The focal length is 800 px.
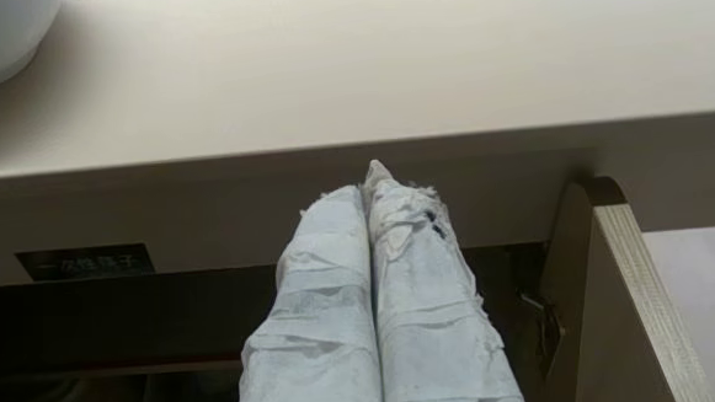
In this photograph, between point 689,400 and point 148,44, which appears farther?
point 148,44

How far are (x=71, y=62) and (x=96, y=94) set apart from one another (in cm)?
2.6

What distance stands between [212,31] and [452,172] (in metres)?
0.13

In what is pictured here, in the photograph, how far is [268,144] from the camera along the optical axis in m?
0.33

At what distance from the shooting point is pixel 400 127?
0.34 m

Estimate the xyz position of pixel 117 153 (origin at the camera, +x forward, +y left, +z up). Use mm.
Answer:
(334, 102, 20)

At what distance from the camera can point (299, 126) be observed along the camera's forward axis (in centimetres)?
33.9

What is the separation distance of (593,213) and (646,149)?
1.39 inches

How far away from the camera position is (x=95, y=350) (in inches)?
28.59

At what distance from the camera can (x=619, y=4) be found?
376 millimetres

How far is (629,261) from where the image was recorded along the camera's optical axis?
34.3 cm

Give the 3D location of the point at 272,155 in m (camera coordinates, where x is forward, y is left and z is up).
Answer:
(0.333, 0.036, 0.019)

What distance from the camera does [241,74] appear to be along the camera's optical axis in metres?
0.36

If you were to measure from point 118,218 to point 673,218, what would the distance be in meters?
0.28

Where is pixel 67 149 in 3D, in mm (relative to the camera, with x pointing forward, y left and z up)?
(336, 125, 22)

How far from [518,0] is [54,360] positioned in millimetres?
541

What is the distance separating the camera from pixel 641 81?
34.8 centimetres

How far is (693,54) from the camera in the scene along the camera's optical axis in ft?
1.17

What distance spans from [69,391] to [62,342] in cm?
12.9
